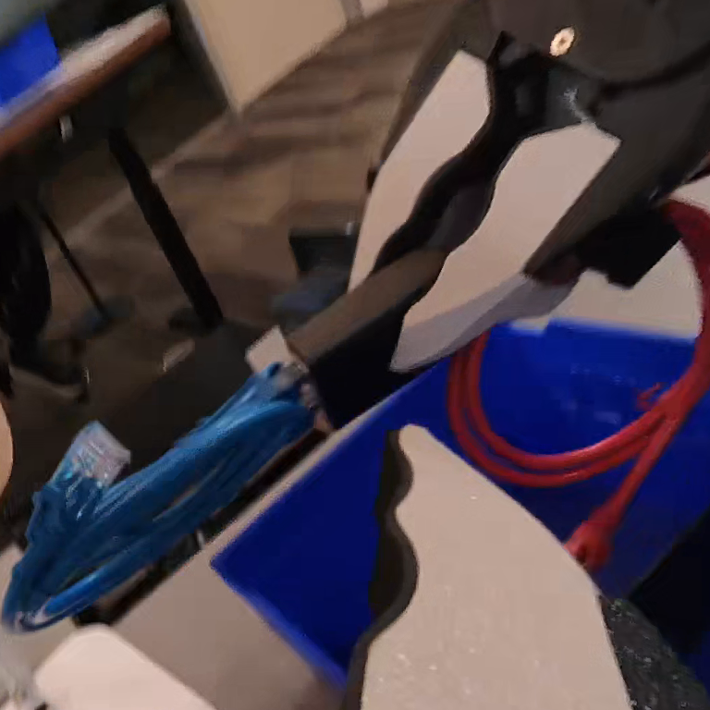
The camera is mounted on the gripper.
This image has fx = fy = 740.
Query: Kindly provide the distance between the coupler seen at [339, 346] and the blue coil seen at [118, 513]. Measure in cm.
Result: 10.6
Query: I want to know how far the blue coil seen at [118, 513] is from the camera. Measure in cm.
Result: 18.6
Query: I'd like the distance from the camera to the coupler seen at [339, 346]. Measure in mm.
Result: 266
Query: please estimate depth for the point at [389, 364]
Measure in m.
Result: 0.281
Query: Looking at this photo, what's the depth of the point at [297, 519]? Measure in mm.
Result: 375
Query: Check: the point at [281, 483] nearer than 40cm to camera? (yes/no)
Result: no
